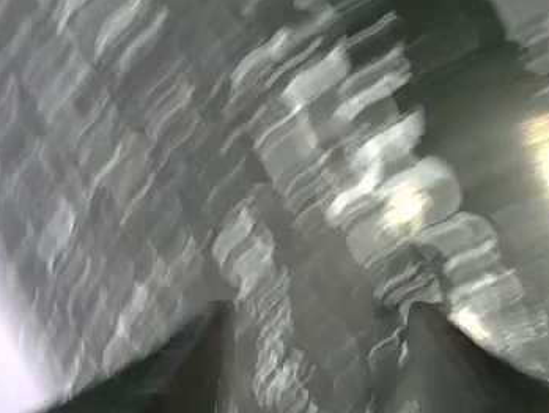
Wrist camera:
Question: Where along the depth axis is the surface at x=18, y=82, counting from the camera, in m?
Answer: 0.664 m

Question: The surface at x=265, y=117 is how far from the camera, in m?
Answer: 0.424 m

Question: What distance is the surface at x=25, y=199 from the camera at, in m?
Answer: 0.748 m

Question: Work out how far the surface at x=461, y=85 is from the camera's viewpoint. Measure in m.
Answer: 0.315 m

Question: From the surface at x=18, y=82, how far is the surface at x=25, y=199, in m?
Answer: 0.148 m

